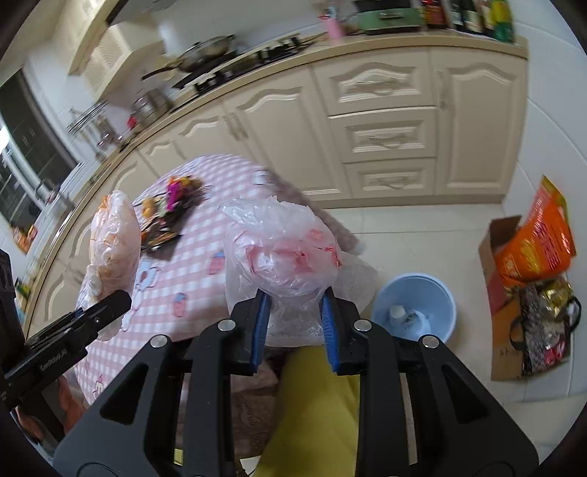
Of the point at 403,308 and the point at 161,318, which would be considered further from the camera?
the point at 403,308

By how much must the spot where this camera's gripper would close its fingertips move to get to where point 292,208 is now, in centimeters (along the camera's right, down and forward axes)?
(-0.2, -4.6, -0.9)

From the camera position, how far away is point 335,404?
25.8 cm

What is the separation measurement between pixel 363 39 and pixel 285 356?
0.861 meters

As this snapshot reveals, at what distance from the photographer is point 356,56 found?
0.548 m

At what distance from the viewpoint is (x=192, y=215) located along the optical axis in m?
0.320

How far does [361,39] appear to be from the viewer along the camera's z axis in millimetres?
525

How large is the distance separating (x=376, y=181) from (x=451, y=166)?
350 millimetres

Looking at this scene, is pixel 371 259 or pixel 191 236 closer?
pixel 191 236

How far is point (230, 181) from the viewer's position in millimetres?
335

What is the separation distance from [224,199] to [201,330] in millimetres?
184

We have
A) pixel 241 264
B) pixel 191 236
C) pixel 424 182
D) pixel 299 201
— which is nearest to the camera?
pixel 241 264

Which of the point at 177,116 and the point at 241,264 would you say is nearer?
the point at 241,264

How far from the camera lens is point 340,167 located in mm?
948

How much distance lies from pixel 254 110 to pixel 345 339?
2.993ft

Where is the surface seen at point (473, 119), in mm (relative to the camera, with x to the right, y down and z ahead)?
(642, -385, 557)

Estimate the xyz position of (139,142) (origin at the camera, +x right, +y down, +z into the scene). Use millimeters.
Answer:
(-959, -516, 1093)

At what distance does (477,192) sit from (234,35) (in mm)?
1545

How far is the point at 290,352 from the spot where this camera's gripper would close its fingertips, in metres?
0.268

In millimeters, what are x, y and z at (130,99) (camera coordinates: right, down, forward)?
(-1507, -1158, 1419)

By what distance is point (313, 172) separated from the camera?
101.4 cm

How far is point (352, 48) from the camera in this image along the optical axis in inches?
20.74

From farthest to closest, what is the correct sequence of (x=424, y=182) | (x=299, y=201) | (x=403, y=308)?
(x=424, y=182), (x=403, y=308), (x=299, y=201)

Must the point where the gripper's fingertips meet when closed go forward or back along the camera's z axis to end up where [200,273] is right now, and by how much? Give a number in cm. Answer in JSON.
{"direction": "forward", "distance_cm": 10.3}

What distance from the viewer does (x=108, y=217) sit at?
0.122m

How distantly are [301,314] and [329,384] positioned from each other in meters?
0.267

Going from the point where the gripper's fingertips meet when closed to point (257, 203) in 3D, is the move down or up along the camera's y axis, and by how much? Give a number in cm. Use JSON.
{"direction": "up", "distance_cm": 4.8}
